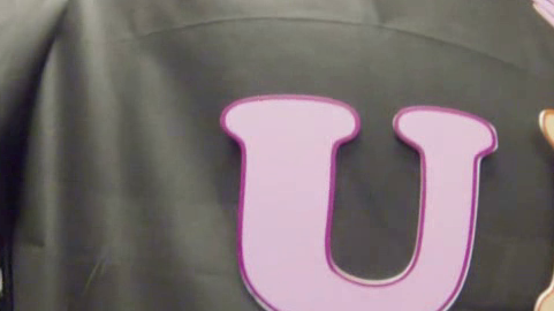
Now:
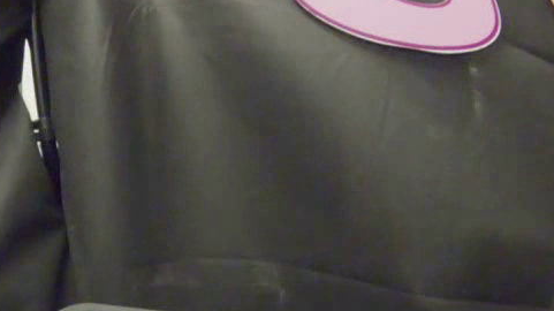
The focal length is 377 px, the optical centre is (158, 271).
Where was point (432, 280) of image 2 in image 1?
out of view
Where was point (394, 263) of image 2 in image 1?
out of view
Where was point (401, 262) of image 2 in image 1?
out of view
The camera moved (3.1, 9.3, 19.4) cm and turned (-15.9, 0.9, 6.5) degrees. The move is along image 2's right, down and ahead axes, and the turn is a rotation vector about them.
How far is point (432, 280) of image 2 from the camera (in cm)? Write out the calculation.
Same point in image 1: out of view, so can't triangulate
Estimated depth ~ 23.3 cm
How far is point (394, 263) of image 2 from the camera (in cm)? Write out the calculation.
Same point in image 1: out of view, so can't triangulate
Estimated depth ~ 24.0 cm
